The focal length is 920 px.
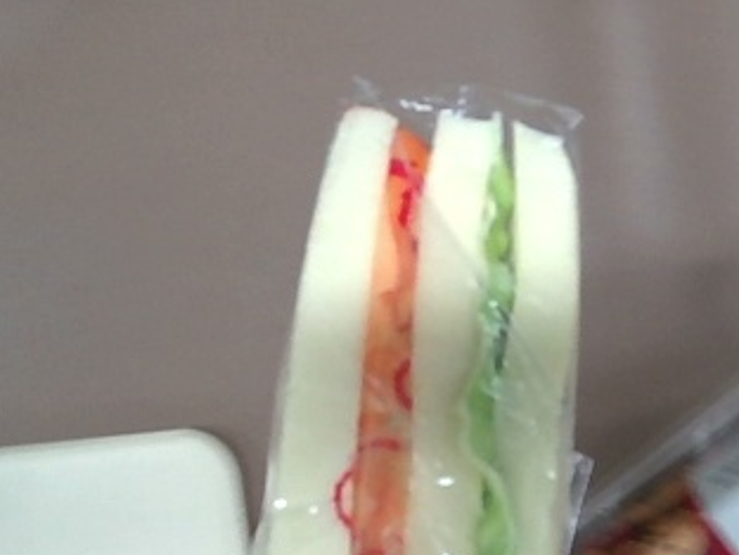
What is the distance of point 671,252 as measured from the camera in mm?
506

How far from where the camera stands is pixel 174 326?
1.913 ft

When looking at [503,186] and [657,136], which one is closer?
[503,186]

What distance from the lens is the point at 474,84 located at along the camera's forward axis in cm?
53.5

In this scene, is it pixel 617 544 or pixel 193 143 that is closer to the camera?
pixel 617 544

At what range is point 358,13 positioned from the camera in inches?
21.73

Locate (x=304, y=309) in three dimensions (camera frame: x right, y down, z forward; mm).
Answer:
(-11, 6, 157)

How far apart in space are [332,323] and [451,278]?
22 millimetres

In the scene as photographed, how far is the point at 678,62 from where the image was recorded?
1.660ft

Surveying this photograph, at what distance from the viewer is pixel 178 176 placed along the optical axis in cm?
58.1

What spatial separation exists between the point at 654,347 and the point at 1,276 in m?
0.413

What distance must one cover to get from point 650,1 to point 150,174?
1.029ft

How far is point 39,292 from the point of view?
0.606 metres

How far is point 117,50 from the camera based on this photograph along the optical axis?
591 mm

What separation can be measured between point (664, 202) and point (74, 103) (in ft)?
1.197

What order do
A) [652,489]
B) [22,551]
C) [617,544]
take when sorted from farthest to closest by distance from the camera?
[22,551] > [652,489] > [617,544]

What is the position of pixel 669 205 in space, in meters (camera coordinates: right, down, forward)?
(0.170, -0.041, 0.507)

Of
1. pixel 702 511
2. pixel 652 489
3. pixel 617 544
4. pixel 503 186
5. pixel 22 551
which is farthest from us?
pixel 22 551

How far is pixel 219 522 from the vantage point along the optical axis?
1.885ft

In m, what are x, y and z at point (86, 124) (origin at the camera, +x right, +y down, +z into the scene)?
(-0.173, -0.093, 0.596)

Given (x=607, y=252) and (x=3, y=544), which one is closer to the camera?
(x=607, y=252)

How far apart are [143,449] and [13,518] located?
0.106 m
